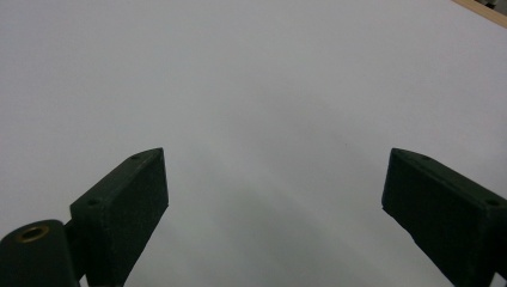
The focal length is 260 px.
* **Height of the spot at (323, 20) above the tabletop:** 0.000 m
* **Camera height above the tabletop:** 0.134 m
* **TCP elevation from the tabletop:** 0.037 m
